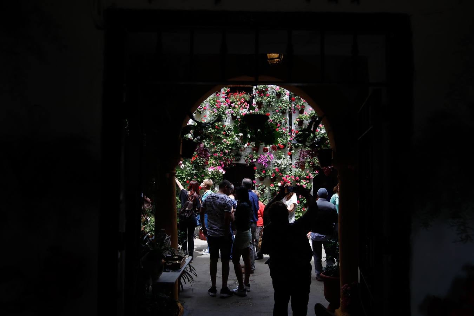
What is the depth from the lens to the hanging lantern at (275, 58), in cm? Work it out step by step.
Edge pixels: (267, 58), (282, 58)
Real size parallel to the image plane ≈ 20.3 cm
Apparent size = 282 - 267 = 15 px
Focal length ≈ 410 px
Depth = focal length · real size / apparent size = 410 · 20.3 / 15 = 554.9 cm
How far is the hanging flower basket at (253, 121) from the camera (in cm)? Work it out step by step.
Edge pixels: (241, 118), (268, 118)
Real size parallel to the image plane ≈ 38.4 cm
Apparent size = 268 - 241 = 27 px
Depth = focal length · real size / apparent size = 410 · 38.4 / 27 = 583.1 cm
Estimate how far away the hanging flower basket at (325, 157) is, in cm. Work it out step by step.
Edge pixels: (325, 148), (324, 166)
Real size parallel to the image plane ≈ 26.5 cm
Apparent size = √((325 - 324)² + (166 - 148)²) = 18 px
Depth = focal length · real size / apparent size = 410 · 26.5 / 18 = 603.6 cm
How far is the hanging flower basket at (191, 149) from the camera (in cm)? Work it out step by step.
Edge pixels: (188, 138), (188, 158)
Real size parallel to the image plane ≈ 29.2 cm
Apparent size = 158 - 138 = 20 px
Depth = focal length · real size / apparent size = 410 · 29.2 / 20 = 598.6 cm
